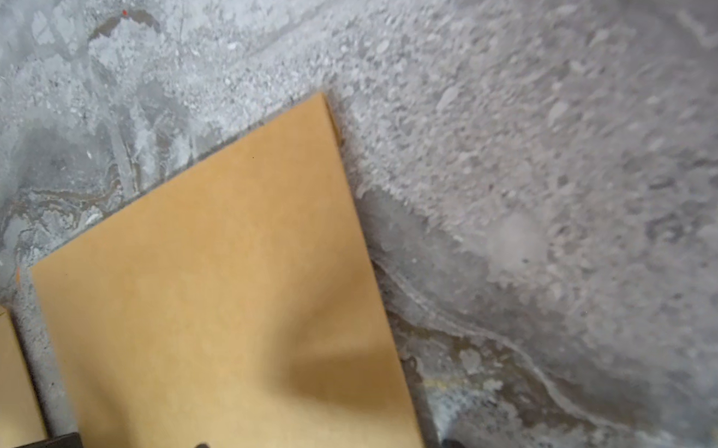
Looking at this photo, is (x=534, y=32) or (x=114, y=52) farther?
(x=114, y=52)

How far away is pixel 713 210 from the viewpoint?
0.242 feet

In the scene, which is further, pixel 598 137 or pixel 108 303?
pixel 108 303

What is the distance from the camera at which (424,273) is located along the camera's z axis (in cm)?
9.5

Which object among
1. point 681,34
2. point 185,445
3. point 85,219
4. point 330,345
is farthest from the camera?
point 85,219

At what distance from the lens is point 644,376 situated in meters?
0.079

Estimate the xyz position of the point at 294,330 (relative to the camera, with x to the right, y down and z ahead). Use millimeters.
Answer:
(-20, 30, 105)

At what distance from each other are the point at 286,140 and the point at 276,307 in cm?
4.6

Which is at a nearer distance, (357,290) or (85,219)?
(357,290)

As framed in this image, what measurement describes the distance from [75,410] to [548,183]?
0.216 m

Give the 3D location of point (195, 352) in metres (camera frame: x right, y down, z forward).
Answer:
(-0.059, 0.043, 0.122)

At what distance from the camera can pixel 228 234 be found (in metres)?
0.113

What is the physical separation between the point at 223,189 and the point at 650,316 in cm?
11.1

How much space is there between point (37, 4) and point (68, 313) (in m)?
0.125

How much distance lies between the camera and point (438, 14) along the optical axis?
0.090m

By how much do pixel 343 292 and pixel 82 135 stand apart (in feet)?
0.431

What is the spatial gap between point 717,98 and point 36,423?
11.40 inches

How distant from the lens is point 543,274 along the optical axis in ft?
0.278

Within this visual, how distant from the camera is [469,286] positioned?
0.298 feet

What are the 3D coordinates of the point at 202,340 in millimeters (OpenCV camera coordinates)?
(-55, 38, 120)

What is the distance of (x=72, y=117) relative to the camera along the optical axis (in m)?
0.148

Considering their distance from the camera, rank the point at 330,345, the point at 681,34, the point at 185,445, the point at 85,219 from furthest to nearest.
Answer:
1. the point at 85,219
2. the point at 185,445
3. the point at 330,345
4. the point at 681,34

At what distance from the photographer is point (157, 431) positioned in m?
0.134
